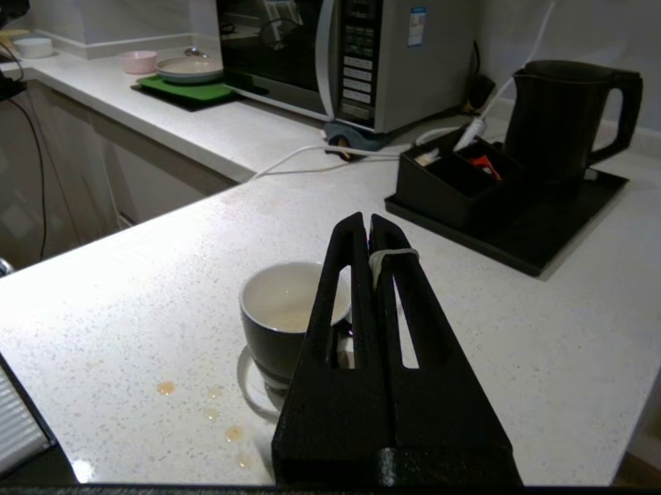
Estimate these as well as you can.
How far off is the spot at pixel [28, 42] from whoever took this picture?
Depth: 59.1 inches.
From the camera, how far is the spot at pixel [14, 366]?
That's 16.7 inches.
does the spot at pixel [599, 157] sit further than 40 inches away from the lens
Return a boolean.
False
